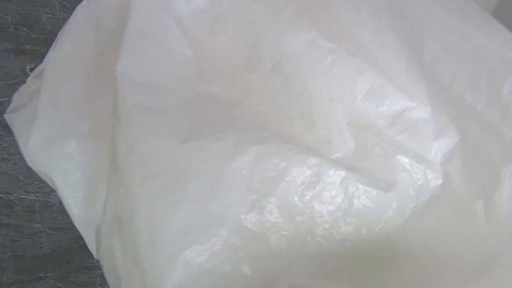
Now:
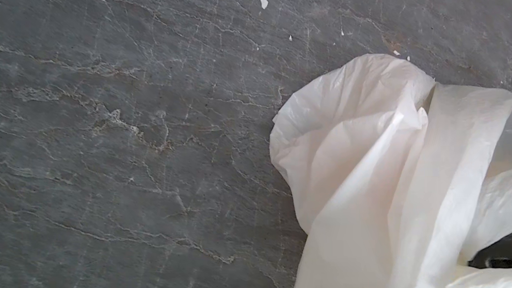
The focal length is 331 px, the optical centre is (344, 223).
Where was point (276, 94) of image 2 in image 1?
[24, 75]
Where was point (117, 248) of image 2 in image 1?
out of view
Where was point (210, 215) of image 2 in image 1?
out of view
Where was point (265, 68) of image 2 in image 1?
out of view
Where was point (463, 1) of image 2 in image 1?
out of view
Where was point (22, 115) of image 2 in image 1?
out of view
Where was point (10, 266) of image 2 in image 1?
out of view
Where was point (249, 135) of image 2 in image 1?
out of view
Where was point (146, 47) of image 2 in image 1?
out of view
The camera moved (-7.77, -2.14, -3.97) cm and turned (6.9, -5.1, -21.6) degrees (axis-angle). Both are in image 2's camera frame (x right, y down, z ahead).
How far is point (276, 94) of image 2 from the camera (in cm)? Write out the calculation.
Same point in image 1: (24, 75)
Lens distortion: small, but non-square pixels can throw off triangulation
Depth ≈ 25.9 cm
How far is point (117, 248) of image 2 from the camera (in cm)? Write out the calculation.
Same point in image 1: out of view, so can't triangulate
Depth ≈ 19.1 cm
